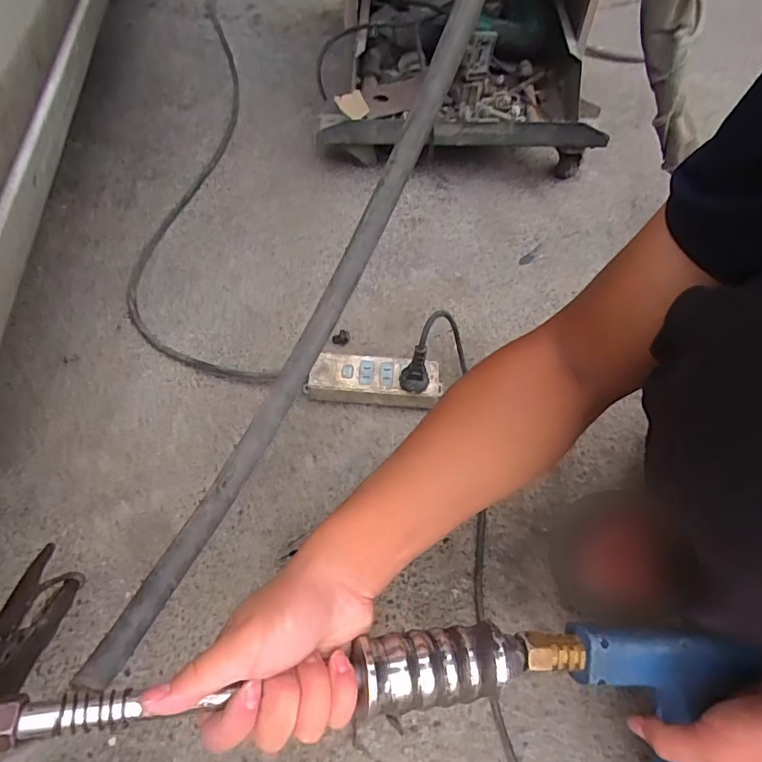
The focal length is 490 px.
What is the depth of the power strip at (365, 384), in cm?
59.9
